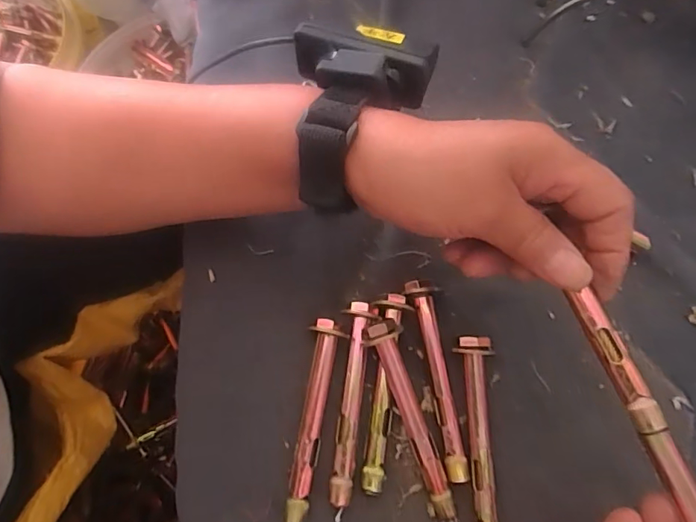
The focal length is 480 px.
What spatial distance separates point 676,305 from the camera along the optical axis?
0.992ft

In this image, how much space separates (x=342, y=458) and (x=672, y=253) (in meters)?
0.23

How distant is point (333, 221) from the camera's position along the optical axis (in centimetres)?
30.2

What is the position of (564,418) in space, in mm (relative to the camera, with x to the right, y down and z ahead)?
(116, 84, 282)

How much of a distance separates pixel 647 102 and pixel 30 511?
1.665ft

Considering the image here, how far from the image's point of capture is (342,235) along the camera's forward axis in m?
0.30

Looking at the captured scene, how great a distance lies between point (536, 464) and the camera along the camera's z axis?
0.900ft

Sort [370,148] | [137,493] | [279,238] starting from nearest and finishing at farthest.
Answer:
[370,148] → [279,238] → [137,493]

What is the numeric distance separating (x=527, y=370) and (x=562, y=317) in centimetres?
3.8

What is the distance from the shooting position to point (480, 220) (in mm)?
206

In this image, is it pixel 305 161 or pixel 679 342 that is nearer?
pixel 305 161

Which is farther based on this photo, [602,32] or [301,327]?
[602,32]

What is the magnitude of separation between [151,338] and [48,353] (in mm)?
192

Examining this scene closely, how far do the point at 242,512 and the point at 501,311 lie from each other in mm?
181

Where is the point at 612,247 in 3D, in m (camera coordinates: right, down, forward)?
(0.114, -0.007, 0.219)

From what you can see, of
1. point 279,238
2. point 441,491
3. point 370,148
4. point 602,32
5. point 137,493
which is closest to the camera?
point 370,148

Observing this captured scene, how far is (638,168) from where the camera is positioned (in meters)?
0.32

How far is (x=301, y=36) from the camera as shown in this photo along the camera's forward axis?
0.23 metres

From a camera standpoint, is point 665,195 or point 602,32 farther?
point 602,32

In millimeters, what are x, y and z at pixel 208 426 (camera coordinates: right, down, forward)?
(-81, 94, 282)

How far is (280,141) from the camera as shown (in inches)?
8.44

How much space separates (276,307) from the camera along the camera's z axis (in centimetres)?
29.3

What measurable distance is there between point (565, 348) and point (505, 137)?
14.6 centimetres
